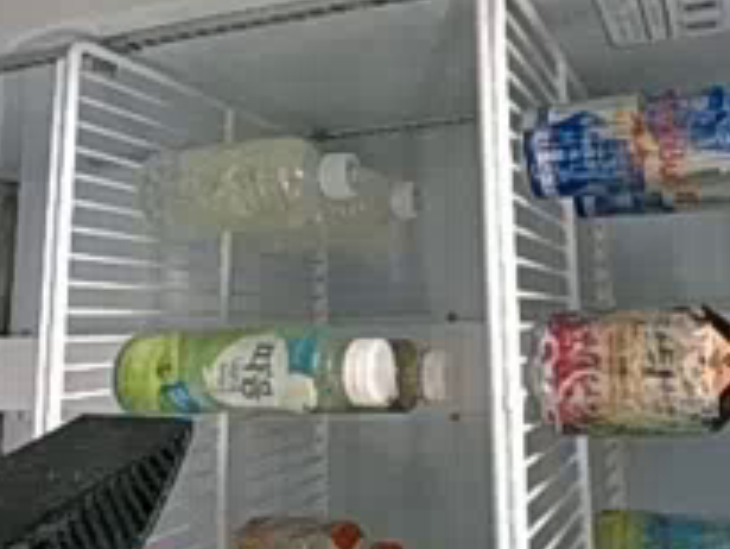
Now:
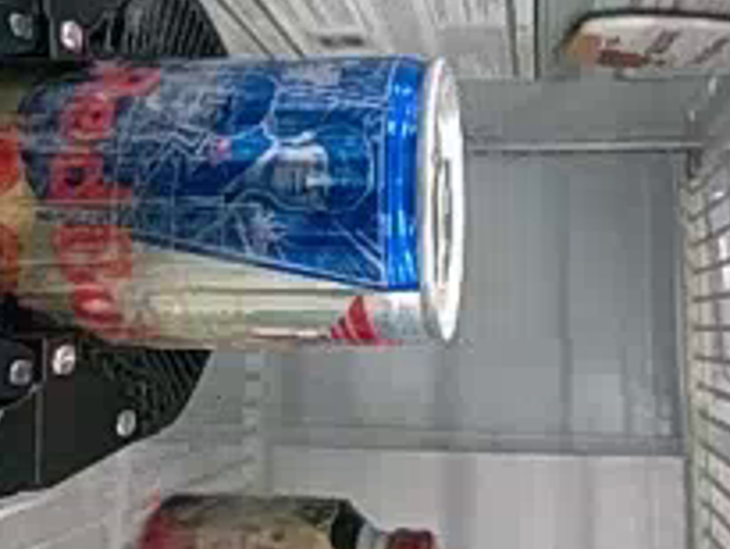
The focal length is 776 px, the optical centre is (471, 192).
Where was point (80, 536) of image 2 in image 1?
hidden
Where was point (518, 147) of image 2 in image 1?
out of view
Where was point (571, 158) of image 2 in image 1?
out of view
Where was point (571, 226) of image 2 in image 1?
out of view
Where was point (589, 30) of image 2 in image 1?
out of view
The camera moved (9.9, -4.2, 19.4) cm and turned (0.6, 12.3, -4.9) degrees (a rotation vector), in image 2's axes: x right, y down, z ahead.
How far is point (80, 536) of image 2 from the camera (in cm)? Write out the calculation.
Same point in image 1: hidden, so can't triangulate
Estimated depth ≈ 30.4 cm
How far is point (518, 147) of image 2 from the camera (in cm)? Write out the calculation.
Same point in image 1: out of view, so can't triangulate
Estimated depth ≈ 49.0 cm
